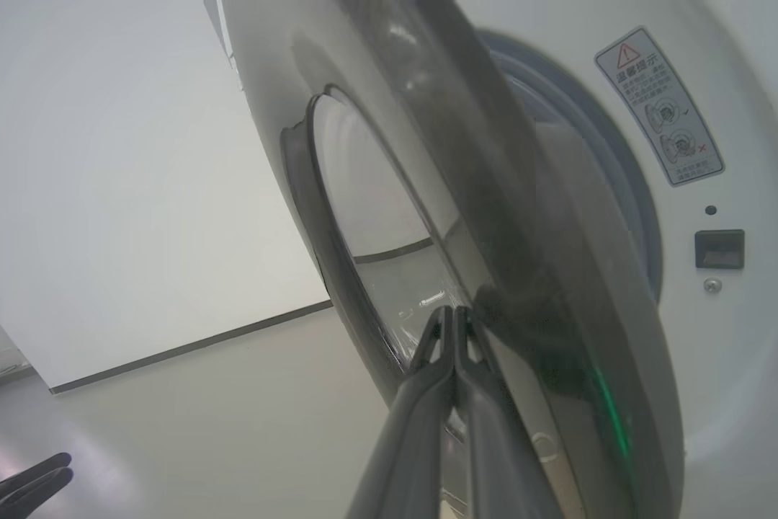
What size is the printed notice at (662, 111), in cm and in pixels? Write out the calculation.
True span ≈ 7.8 cm
Edge pixels: (619, 41), (703, 177)
Span in the image = sqrt((703 - 619)^2 + (177 - 41)^2) = 160 px
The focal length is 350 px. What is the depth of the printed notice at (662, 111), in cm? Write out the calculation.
Distance = focal length * true span / span in the image = 350 * 7.8 / 160 = 17.1 cm
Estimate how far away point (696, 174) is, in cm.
17.1
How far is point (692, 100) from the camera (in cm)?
15.8
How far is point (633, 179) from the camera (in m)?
0.194
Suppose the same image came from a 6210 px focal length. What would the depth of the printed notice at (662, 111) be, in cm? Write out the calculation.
Distance = focal length * true span / span in the image = 6210 * 7.8 / 160 = 302.7 cm
